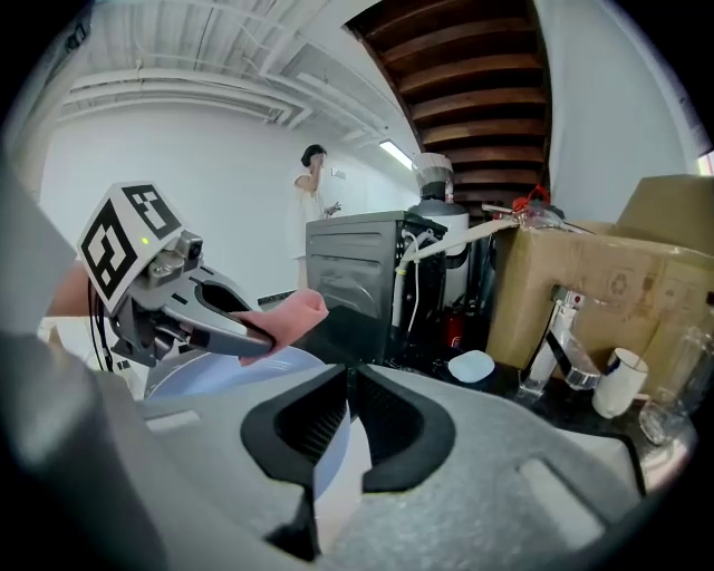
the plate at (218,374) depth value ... 0.2 meters
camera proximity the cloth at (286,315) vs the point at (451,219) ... the cloth at (286,315)
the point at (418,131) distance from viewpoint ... 1.3 meters
